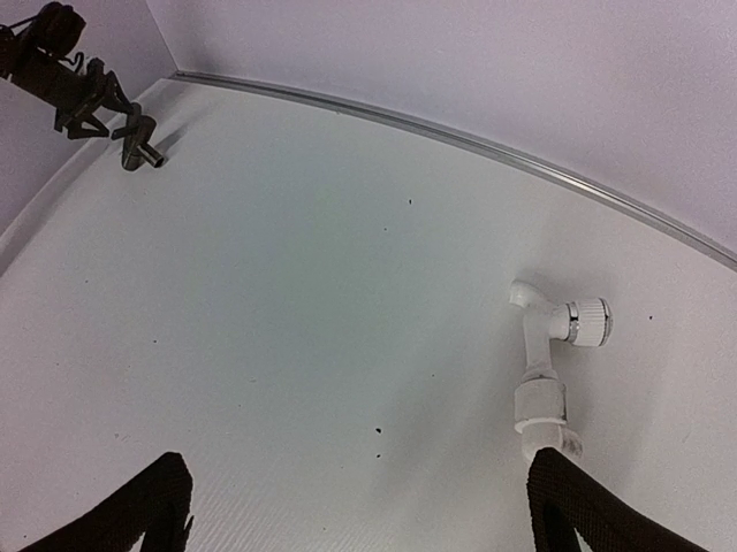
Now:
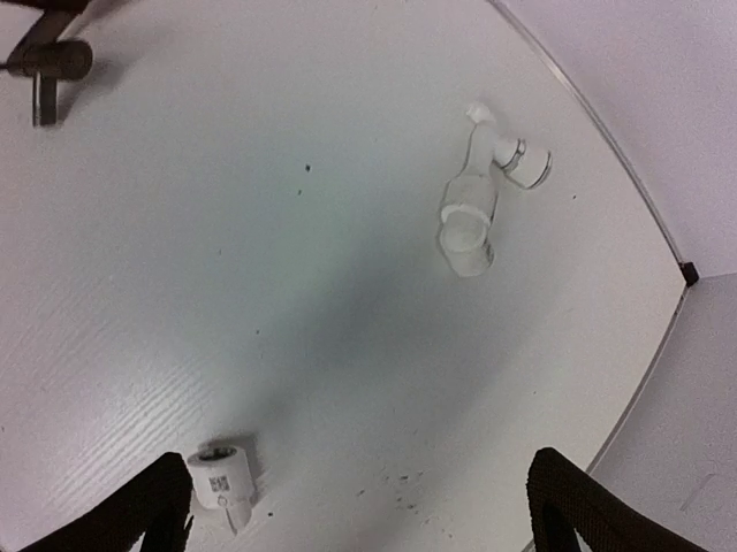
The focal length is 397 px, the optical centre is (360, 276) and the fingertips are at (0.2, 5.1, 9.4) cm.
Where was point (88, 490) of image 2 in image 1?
out of view
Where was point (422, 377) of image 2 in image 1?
out of view
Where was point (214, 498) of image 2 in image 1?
out of view
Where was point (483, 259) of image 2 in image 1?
[570, 455]
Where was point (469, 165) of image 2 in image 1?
[528, 363]
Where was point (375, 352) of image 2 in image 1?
out of view
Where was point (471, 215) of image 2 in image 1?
[543, 423]
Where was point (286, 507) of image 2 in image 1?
out of view
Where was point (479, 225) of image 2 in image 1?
[554, 428]
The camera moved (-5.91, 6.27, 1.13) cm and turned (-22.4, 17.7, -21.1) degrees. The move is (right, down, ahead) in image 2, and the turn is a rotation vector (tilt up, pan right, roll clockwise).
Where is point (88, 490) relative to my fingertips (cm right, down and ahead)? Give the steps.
In image 1: out of view, so can't triangulate
Estimated depth: about 20.4 cm
Right of the camera: about -19.0 cm
Down from the camera: about 14.9 cm
Offset = (right, down, depth) - fingertips = (-19.0, 14.9, 20.4) - (0.2, 5.1, 9.4) = (-19.2, 9.8, 11.0) cm
Between the fingers? no
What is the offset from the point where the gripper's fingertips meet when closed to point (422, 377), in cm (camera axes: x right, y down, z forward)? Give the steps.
In image 1: out of view, so can't triangulate
Estimated depth: about 27.9 cm
Right of the camera: about 4.5 cm
Down from the camera: about 7.3 cm
Offset = (right, down, depth) - fingertips = (4.5, 7.3, 27.9) - (0.2, 5.1, 9.4) = (4.3, 2.2, 18.5) cm
Between the fingers? no
